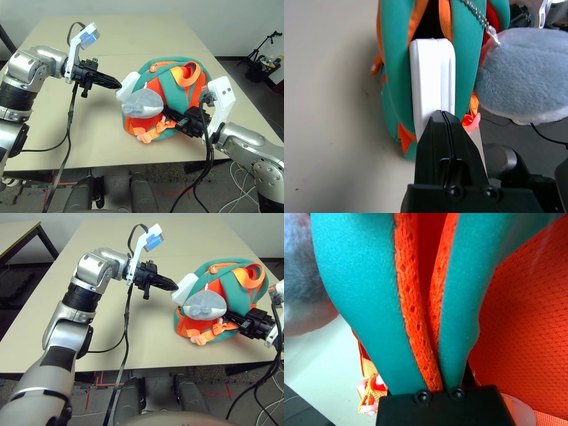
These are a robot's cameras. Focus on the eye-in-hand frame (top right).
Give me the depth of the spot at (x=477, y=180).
7.4 cm

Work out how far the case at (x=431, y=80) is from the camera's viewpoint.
12.8 cm

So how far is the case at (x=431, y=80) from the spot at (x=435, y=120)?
3.3 cm

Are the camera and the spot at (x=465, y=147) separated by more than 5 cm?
Yes

